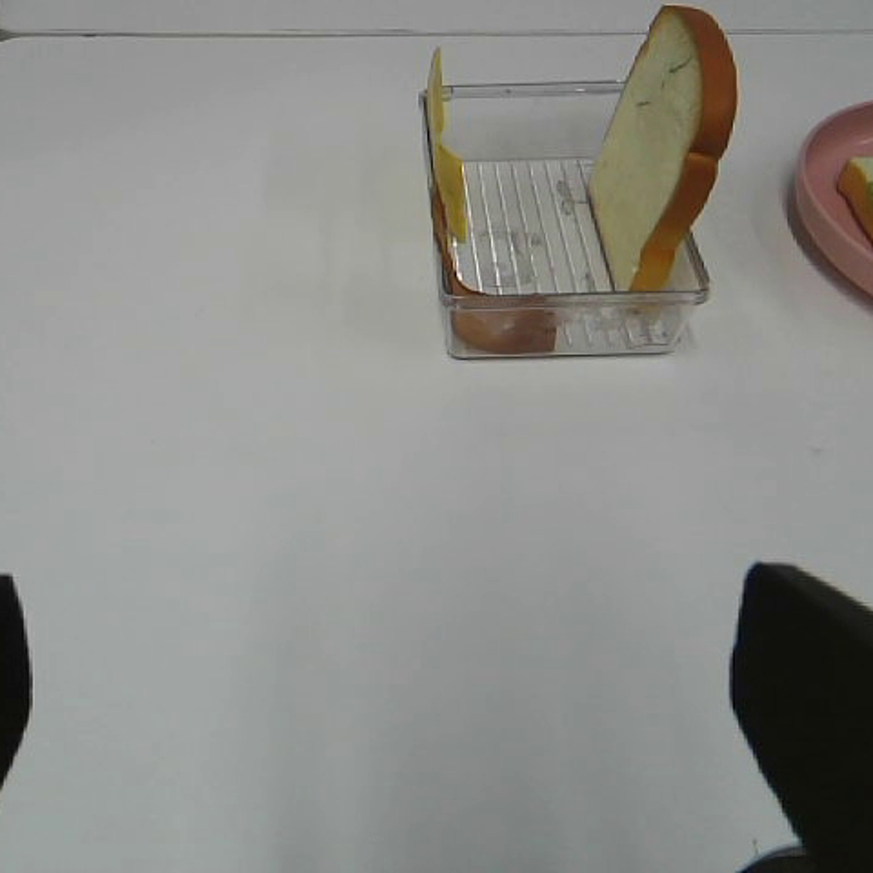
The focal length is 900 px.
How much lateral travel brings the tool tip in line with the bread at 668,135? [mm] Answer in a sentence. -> The horizontal offset in the image from the tool tip to the bread at 668,135 is 148 millimetres to the right.
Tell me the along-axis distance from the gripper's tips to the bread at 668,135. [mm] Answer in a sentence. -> Along the tool axis, the bread at 668,135 sits beyond the tool tip by 360 millimetres.
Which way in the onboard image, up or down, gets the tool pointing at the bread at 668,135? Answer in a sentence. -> Seen from the hand camera, aiming at the bread at 668,135 calls for a shift up.
